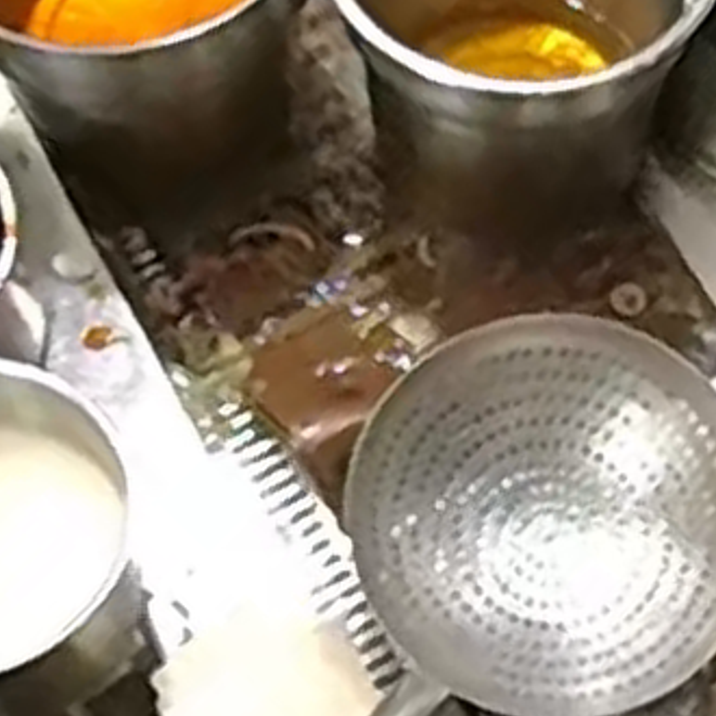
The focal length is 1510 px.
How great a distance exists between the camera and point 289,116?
0.975 meters

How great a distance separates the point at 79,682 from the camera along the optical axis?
82.0 centimetres

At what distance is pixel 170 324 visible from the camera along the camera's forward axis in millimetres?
967

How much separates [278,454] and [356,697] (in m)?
0.182

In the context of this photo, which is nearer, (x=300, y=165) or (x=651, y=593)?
(x=651, y=593)

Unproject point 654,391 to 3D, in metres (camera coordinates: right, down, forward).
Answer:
(0.174, 0.020, 0.877)

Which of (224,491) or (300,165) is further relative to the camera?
(300,165)

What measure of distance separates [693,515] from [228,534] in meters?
0.268

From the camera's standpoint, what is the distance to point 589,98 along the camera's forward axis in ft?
2.735

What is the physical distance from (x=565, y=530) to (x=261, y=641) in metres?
0.192

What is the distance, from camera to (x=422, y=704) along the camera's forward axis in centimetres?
78.9

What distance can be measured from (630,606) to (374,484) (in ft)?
0.534

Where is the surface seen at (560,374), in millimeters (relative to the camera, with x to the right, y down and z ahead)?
(121, 10, 890)

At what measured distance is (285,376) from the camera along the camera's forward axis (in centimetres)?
94.4

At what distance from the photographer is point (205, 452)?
0.913m

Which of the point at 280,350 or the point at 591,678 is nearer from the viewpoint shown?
the point at 591,678

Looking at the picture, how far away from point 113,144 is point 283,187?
112mm

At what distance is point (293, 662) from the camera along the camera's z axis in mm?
814

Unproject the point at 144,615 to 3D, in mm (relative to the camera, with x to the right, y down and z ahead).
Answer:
(-116, 141, 834)

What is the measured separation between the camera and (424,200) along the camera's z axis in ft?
3.281

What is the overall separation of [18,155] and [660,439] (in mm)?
450
